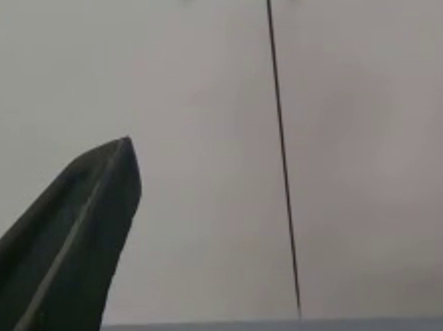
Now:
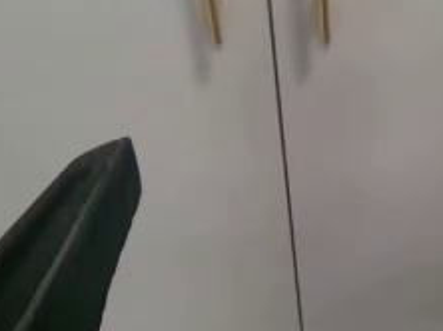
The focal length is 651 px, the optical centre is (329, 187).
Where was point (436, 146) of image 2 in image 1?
[441, 81]
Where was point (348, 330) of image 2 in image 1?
[347, 293]
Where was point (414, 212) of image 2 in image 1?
[417, 158]
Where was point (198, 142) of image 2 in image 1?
[184, 76]
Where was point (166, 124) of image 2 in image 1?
[148, 54]
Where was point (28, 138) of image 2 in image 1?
out of view
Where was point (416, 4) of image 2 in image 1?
out of view
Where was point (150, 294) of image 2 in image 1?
[135, 252]
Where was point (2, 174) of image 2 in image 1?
out of view
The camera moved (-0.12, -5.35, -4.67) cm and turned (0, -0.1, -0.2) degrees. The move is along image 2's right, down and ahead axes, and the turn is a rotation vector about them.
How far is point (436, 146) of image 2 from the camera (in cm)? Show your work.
Match in image 1: (441, 81)
Lens distortion: small
With the camera's turn undone = (441, 81) rotated by (0, 0.1, 0.2) degrees = (443, 81)
Parallax in y = 81 − 146 = -65 px
Pixels from centre = 81 − 187 = -106 px
Depth = (focal length × move down − pixels from centre × move ahead) / parallax = (651 × (-5.35) − (-106) × (-4.67)) / (-65) = (-3482.85 − 495.02) / (-65) = -3977.87 / (-65) = 61.2 cm
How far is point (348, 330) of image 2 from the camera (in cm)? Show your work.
Match in image 1: (347, 293)
Lens distortion: small
With the camera's turn undone = (347, 293) rotated by (0, 0.1, 0.2) degrees = (348, 293)
Parallax in y = 293 − 330 = -37 px
Pixels from centre = 293 − 187 = 106 px
Depth = (focal length × move down − pixels from centre × move ahead) / parallax = (651 × (-5.35) − 106 × (-4.67)) / (-37) = (-3482.85 − (-495.02)) / (-37) = -2987.83 / (-37) = 80.8 cm
